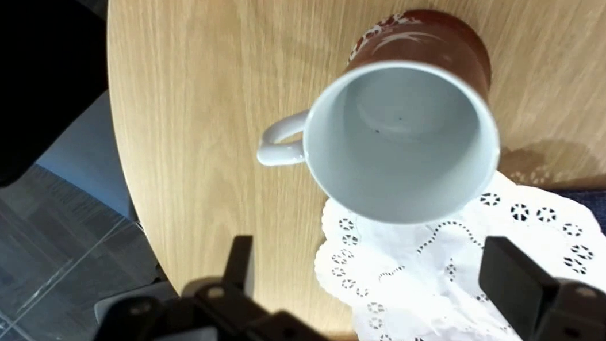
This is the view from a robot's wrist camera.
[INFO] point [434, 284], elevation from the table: 2.5 cm
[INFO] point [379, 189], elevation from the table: 6.7 cm
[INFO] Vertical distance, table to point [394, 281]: 1.9 cm
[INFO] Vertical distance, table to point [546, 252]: 2.1 cm
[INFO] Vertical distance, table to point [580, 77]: 0.0 cm
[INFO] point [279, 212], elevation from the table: 0.0 cm
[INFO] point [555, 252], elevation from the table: 2.3 cm
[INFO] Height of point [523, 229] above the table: 1.7 cm
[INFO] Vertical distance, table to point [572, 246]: 2.7 cm
